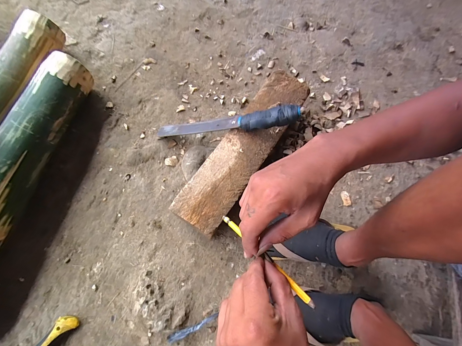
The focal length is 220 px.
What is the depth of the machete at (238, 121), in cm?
51.2
